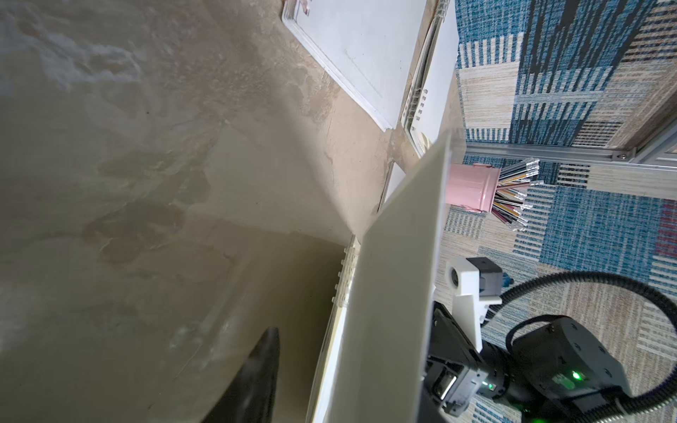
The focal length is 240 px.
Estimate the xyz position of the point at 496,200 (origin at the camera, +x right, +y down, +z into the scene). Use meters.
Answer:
(0.368, -0.009, 0.514)

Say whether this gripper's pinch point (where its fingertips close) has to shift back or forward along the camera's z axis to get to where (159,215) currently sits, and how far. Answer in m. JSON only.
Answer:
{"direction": "forward", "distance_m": 0.026}

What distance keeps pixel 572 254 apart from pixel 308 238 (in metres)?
0.801

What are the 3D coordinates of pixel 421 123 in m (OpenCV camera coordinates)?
(0.141, -0.116, 0.356)

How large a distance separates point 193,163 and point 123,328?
0.278 ft

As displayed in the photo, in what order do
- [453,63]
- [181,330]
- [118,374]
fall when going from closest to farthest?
[118,374], [181,330], [453,63]

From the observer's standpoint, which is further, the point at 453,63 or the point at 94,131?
the point at 453,63

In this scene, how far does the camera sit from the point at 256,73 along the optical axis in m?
0.148

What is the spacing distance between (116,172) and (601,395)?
405 mm

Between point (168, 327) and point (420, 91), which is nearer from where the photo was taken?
point (168, 327)

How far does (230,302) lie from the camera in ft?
0.545

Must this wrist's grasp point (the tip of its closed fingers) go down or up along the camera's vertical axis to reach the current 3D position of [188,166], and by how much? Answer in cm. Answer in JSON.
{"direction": "up", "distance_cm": 7.0}

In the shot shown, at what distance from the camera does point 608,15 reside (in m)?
0.361

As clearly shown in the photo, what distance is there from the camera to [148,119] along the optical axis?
0.110 metres

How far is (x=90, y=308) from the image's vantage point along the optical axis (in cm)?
10.7

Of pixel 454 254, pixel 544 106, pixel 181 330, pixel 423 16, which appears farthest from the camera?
pixel 454 254

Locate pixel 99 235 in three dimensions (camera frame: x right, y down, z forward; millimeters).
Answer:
(-101, 12, 104)

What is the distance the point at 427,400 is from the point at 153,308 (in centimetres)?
13.7

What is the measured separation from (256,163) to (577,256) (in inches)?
34.24

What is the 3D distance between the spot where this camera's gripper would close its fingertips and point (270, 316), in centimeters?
12.1

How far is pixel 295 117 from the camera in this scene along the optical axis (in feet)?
0.591

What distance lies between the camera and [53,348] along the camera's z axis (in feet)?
0.326

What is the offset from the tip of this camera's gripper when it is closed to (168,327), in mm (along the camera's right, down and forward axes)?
(-92, 15, 40)

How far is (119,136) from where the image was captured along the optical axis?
10.3 centimetres

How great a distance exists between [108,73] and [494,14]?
1.819 feet

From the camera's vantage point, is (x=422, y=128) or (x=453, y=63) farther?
(x=453, y=63)

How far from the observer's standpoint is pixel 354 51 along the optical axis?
20.6 centimetres
